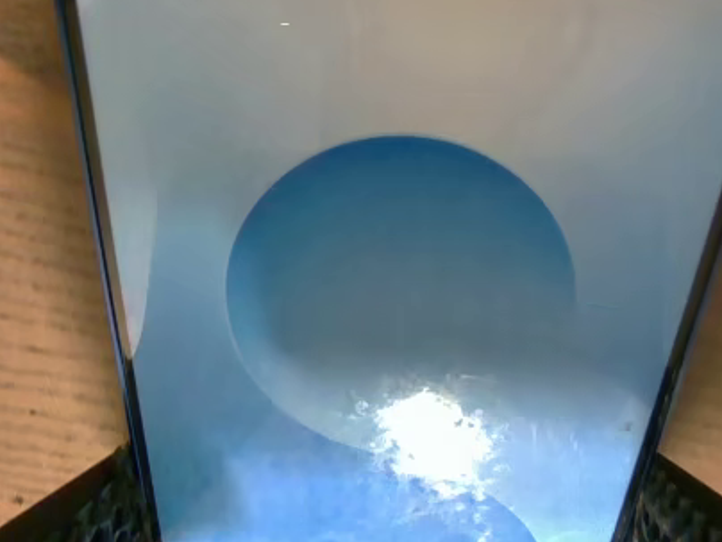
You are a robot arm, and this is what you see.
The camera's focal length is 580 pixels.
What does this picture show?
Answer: It shows a close-up of a shiny, dark-edged flat object with a blue circle design, lying over a wood-grained surface.
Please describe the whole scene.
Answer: A flat, glossy object with dark edges fills most of the view, showing a large blue circle on a paler blue and grey background. A bright patch of glare shines off its lower part. Wood-coloured surface is visible on both sides, and there are dark speckled shapes in the two bottom corners.
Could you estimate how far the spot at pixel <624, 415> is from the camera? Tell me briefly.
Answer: Looks like 8.1 cm.
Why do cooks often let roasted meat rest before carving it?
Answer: Resting helps the meat hold on to its juices when it is cut.
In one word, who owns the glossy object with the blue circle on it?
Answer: Unknown
